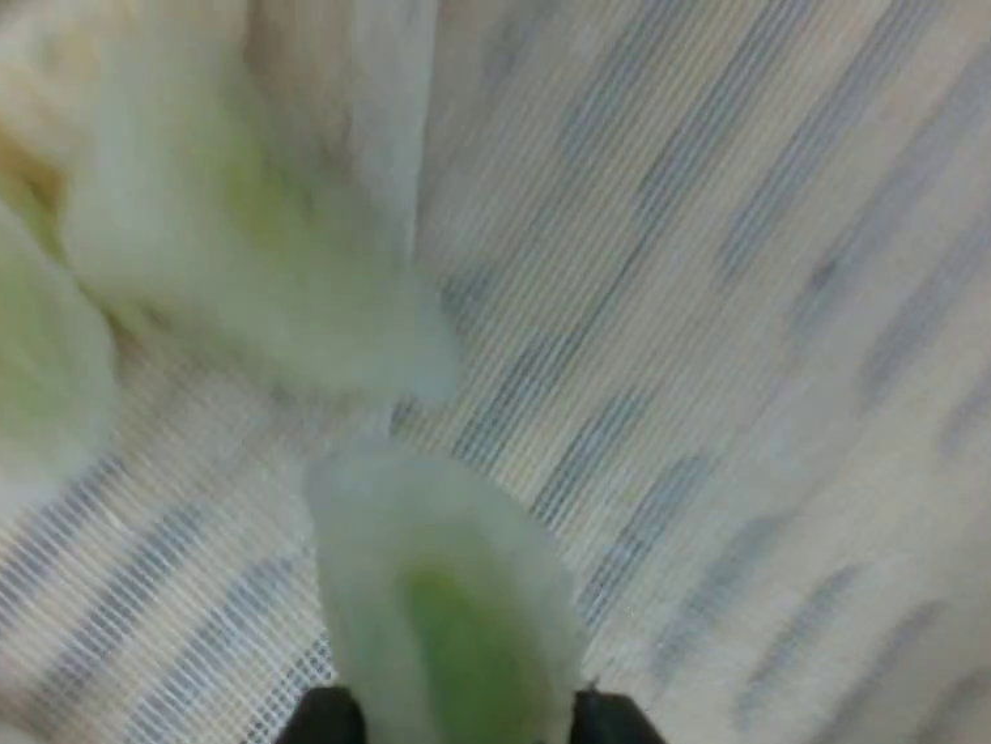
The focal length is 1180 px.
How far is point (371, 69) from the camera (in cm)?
14.1
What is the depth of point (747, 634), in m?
0.171
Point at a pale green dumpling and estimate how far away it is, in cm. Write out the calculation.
Location: (229, 243)
Edges: (99, 100), (359, 396)
Apparent span = √((359 − 99)² + (396 − 100)²) = 394 px
Physical span ≈ 4.4 cm
Depth = focal length × physical span ÷ apparent span = 1180 × 4.4 ÷ 394 = 13.2 cm
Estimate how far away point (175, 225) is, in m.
0.133
